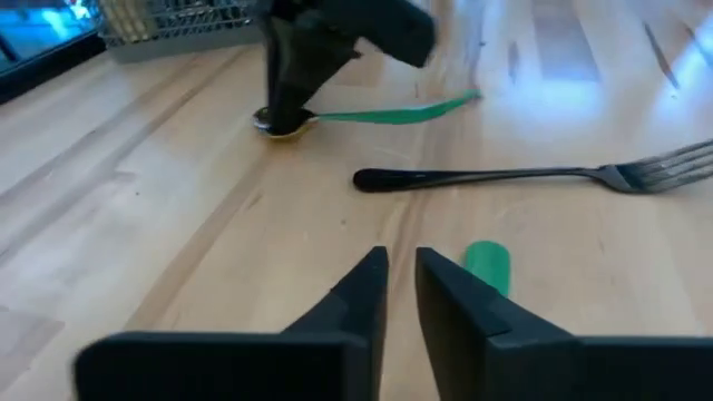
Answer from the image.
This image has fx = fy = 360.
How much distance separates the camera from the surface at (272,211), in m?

0.207 m from the camera.

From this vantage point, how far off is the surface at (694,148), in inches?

Depth: 8.3 in.

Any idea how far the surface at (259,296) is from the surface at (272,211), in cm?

That's roughly 5.6 cm.

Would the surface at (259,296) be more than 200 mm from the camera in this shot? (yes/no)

no

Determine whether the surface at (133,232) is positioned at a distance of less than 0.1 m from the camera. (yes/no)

no

